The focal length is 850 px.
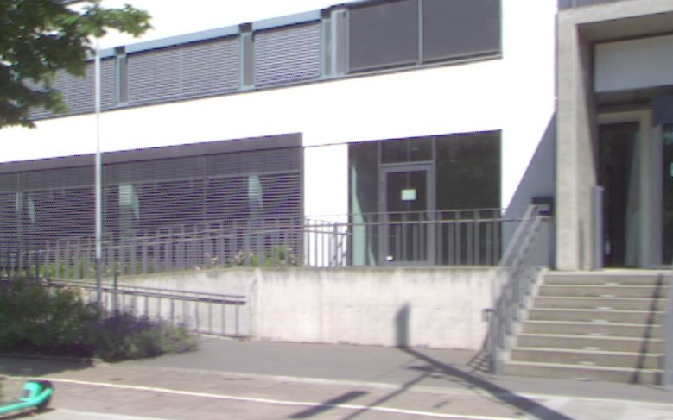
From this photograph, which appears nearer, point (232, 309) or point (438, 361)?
point (438, 361)

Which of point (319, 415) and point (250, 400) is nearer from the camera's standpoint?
point (319, 415)

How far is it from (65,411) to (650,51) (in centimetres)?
628

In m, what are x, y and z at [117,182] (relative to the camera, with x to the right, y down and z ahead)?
(-5.97, -0.73, 22.64)

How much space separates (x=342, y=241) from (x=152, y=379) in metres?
10.6

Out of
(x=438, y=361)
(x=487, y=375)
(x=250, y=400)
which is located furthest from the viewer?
(x=438, y=361)

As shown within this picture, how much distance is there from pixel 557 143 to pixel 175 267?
338 inches

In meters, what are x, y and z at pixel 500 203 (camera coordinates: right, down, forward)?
(3.34, -0.09, 18.06)

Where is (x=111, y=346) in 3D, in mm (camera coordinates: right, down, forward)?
(-3565, 2059, 12977)

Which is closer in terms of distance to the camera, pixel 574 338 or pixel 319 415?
pixel 319 415

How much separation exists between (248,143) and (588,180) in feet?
25.9

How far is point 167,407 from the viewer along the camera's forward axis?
8883mm

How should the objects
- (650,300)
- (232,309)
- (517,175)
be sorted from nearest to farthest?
(650,300)
(232,309)
(517,175)

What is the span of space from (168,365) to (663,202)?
313 inches

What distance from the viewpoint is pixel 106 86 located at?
76.4 feet

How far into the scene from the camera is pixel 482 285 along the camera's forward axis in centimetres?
1223

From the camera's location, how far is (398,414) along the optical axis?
838 centimetres

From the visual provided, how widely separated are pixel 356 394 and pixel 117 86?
1575 centimetres

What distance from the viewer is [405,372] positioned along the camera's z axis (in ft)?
36.9

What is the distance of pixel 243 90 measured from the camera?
21.0m

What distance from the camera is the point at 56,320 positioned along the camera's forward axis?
13777mm

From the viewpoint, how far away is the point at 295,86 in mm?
20417

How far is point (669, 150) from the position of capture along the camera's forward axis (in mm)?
5632
